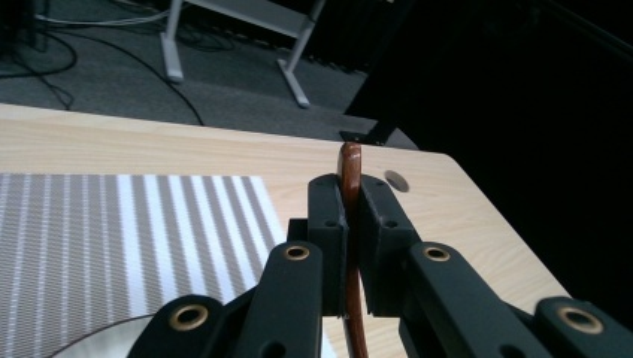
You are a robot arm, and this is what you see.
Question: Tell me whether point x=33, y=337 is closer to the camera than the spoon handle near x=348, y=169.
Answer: No.

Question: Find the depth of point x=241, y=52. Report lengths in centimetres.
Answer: 207.2

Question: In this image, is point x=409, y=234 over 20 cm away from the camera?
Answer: No.

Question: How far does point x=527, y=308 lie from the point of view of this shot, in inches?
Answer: 18.3

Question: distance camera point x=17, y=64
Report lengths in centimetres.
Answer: 118.5

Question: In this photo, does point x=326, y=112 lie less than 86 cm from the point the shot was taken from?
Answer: No.

